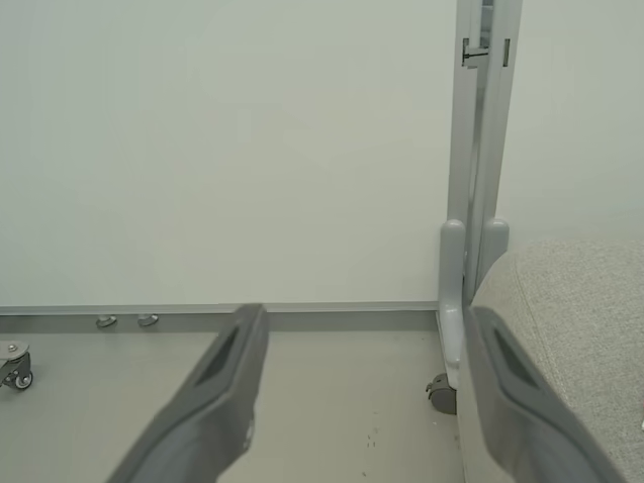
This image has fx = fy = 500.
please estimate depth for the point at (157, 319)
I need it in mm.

1013 millimetres

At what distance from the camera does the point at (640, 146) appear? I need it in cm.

70.5 centimetres

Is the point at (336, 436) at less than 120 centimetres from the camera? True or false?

True

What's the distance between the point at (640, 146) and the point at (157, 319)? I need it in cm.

90.6 centimetres

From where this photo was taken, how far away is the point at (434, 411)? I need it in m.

0.736 metres

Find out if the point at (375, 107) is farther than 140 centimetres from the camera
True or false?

False

